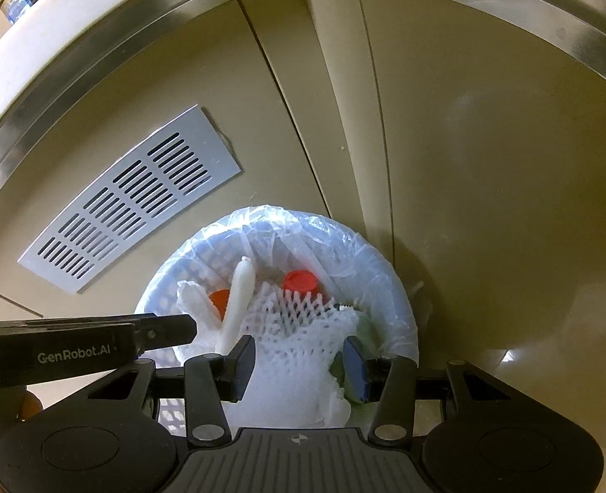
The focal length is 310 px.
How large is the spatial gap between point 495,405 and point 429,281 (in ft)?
0.787

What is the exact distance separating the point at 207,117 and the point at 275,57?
0.232 ft

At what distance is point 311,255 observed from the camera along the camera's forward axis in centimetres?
27.6

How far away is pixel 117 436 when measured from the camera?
4.6 cm

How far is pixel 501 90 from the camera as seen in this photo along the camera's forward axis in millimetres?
87

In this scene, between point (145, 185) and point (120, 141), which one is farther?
point (145, 185)

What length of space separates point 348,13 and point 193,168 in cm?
17.3

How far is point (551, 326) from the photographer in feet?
0.382

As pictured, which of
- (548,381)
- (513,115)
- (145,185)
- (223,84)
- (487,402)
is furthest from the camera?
(145,185)

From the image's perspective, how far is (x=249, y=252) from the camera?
0.966 ft

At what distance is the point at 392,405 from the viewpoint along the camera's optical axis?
0.214 ft

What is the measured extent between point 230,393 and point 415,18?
0.548 ft

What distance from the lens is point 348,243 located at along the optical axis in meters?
0.234

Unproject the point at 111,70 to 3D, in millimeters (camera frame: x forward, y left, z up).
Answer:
(151, 125, 120)

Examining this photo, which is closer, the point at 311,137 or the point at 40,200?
the point at 40,200

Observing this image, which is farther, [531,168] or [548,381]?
[548,381]

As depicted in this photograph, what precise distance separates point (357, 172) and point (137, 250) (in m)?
0.246

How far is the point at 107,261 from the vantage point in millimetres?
269

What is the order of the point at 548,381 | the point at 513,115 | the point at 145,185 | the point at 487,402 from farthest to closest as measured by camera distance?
the point at 145,185
the point at 548,381
the point at 513,115
the point at 487,402

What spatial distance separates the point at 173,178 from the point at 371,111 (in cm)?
16.9

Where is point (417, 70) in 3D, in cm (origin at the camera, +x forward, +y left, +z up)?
(12.9, -5.7, 8.9)

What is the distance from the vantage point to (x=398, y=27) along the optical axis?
0.387ft

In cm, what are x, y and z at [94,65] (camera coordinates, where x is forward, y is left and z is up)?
(14.2, 13.3, 12.1)
